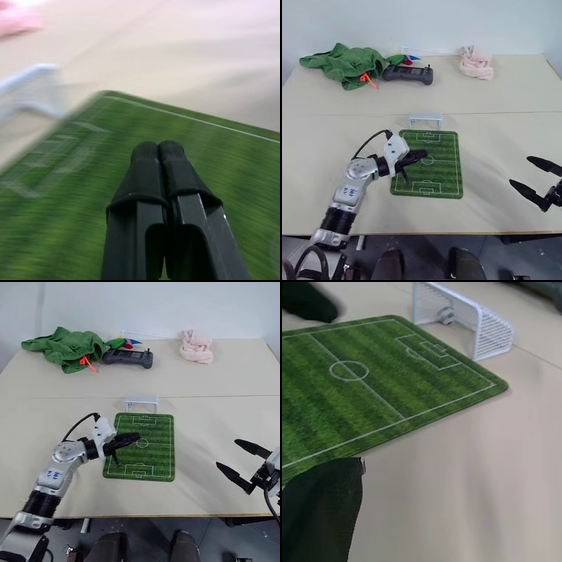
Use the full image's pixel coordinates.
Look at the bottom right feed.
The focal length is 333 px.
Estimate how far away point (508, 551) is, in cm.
18.0
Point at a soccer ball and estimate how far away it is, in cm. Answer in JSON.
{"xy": [445, 315], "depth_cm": 40.9}
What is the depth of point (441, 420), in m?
0.260
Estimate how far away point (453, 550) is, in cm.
17.6
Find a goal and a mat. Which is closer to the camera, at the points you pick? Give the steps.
Goal: pixel (467, 324), depth ~ 40.2 cm
Mat: pixel (327, 389), depth ~ 26.5 cm
Depths: 26.5 < 40.2
Closer: mat
